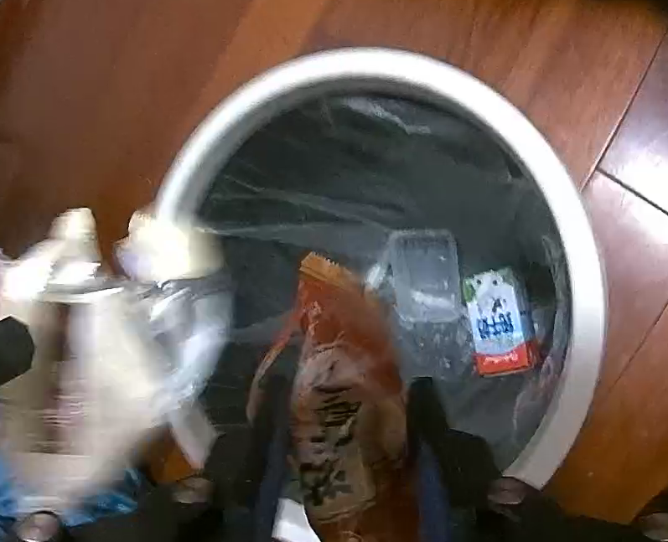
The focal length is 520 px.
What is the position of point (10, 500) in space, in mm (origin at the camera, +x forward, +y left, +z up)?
(516, 411, -292)

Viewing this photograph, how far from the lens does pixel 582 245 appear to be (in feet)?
0.60

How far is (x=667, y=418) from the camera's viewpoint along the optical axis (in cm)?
38.8

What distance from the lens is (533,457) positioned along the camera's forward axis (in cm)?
19.3

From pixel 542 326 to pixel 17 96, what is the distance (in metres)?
1.17

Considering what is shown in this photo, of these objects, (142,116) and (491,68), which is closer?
(491,68)

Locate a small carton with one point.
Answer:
(495, 320)

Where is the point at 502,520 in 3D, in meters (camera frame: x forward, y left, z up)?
(0.074, -0.027, -0.040)

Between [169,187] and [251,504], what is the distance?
0.796 ft

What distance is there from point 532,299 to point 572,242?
241 mm

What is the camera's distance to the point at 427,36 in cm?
51.7

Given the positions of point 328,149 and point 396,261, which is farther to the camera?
point 396,261

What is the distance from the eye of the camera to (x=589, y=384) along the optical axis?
0.595 feet

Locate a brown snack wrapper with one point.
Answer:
(349,412)

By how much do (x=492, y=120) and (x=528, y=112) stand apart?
0.30 m

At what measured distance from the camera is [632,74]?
1.346 ft

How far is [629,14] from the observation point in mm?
408

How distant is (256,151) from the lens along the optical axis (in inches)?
11.71

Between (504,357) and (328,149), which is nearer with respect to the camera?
(328,149)
